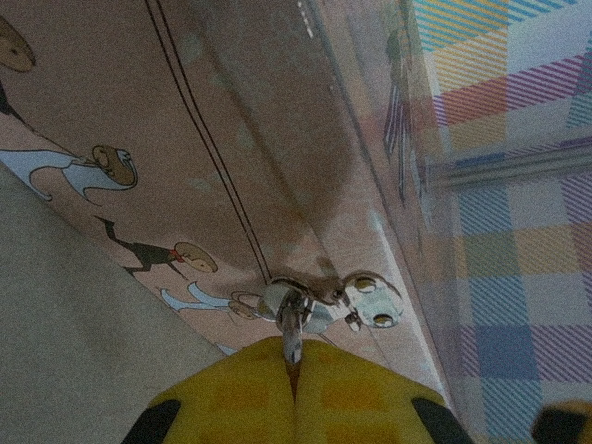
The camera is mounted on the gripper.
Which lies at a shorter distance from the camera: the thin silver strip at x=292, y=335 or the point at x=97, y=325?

The thin silver strip at x=292, y=335.

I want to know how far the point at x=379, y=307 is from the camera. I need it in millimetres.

90 millimetres.

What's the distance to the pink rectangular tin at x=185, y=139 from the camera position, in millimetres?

66 millimetres.

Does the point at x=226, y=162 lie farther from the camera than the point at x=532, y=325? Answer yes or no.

No.

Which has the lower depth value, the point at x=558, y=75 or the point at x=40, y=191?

The point at x=40, y=191.

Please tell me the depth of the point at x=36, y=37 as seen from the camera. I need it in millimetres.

58 millimetres.

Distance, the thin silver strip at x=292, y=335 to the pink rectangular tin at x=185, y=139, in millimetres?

48 millimetres.

